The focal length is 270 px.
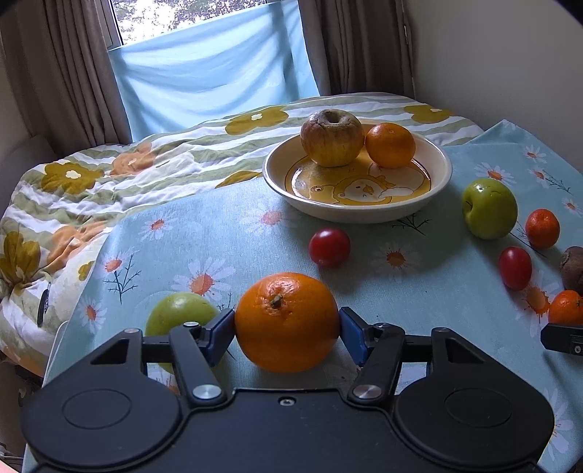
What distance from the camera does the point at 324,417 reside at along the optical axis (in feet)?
0.176

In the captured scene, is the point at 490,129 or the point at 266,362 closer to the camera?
the point at 266,362

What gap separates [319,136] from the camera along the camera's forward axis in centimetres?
26.6

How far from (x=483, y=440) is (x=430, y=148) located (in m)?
0.305

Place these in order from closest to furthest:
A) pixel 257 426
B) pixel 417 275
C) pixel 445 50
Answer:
pixel 257 426 → pixel 417 275 → pixel 445 50

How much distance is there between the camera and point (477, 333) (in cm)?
14.5

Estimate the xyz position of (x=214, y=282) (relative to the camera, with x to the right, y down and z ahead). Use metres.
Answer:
(-0.061, 0.025, 0.222)

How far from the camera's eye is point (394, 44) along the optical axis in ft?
3.503

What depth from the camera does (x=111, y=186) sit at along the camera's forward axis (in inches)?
34.86

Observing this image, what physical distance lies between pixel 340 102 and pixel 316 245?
109.0 centimetres

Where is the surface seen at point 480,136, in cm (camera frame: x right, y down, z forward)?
(34.7, -21.0, 36.4)

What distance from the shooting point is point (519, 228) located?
197 millimetres

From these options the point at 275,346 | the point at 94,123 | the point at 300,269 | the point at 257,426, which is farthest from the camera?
the point at 94,123

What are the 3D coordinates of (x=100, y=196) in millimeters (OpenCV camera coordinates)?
(-711, -214, 840)

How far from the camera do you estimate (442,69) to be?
904mm

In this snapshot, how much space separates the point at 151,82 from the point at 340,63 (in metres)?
1.059

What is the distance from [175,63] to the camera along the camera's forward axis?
1.144 m

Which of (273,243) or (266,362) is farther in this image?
(273,243)

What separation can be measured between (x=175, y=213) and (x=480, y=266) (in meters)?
0.327

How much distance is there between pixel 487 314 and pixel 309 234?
0.165 meters

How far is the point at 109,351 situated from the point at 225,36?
1611 mm

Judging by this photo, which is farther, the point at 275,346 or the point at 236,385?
the point at 236,385

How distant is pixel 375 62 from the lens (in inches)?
45.91
